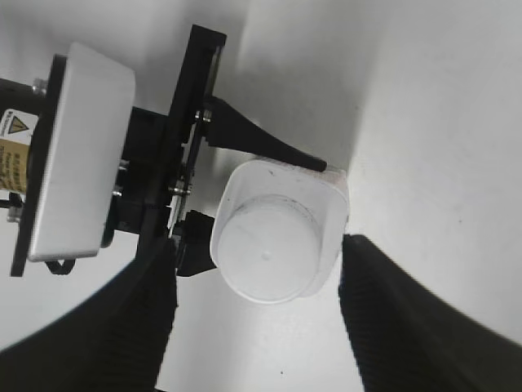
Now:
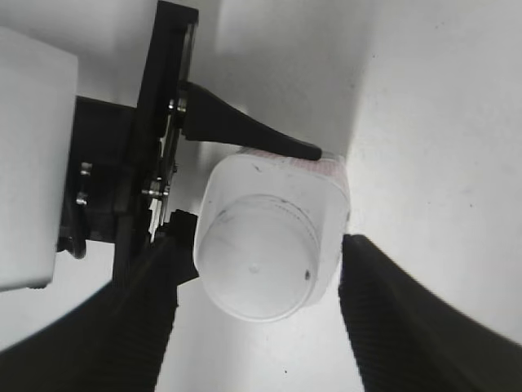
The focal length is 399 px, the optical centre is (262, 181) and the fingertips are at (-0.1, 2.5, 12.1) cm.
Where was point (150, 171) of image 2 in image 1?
[176, 172]
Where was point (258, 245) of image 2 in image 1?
[270, 236]
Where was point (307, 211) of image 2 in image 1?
[313, 212]
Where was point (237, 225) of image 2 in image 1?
[253, 218]
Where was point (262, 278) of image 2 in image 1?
[272, 265]
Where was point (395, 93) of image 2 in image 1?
[393, 117]
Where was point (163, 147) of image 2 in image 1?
[187, 151]
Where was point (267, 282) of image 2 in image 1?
[276, 268]
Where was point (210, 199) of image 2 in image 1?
[229, 197]
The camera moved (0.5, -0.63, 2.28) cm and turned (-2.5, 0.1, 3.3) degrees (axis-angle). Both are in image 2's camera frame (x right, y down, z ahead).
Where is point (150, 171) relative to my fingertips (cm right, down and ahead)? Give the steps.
Same point in image 1: (176, 172)
Lens distortion: small
Corrected for the turn = (176, 172) rotated by (2.5, -0.1, -3.3) degrees = (174, 160)
Shift in x = 174 - 150 = 24 px
Pixels from centre = 174 - 262 = -88 px
Depth = (focal length * move right - pixels from centre * move ahead) / shift = (399 * 0.5 - (-88) * 2.28) / 24 = (199.5 - (-200.64)) / 24 = 400.14 / 24 = 16.7 cm
Right of the camera = (x - centre x) * depth / focal length = (150 - 262) * 16.7 / 399 = -4.7 cm
Down from the camera = (y - centre y) * depth / focal length = (171 - 181) * 16.7 / 399 = -0.4 cm
Offset = (right, down, depth) - fingertips = (-4.7, -0.4, 16.7) - (-0.1, 2.5, 12.1) = (-4.6, -2.9, 4.6) cm
Would the fingertips close on that exact spot? no
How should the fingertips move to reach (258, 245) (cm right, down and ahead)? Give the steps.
Same point in image 1: (270, 236)
Lens distortion: small
Corrected for the turn = (270, 236) rotated by (2.5, -0.1, -3.3) degrees = (272, 218)
Shift in y = 218 - 245 = -27 px
Pixels from centre = 218 - 181 = 37 px
Depth = (focal length * move down - pixels from centre * move ahead) / shift = (399 * (-0.63) - 37 * 2.28) / (-27) = (-251.37 - 84.36) / (-27) = -335.73 / (-27) = 12.4 cm
Right of the camera = (x - centre x) * depth / focal length = (258 - 262) * 12.4 / 399 = -0.1 cm
Down from the camera = (y - centre y) * depth / focal length = (245 - 181) * 12.4 / 399 = 2.0 cm
Offset = (right, down, depth) - fingertips = (-0.1, 2.0, 12.4) - (-0.1, 2.5, 12.1) = (0.0, -0.5, 0.3) cm
Would the fingertips close on that exact spot? yes
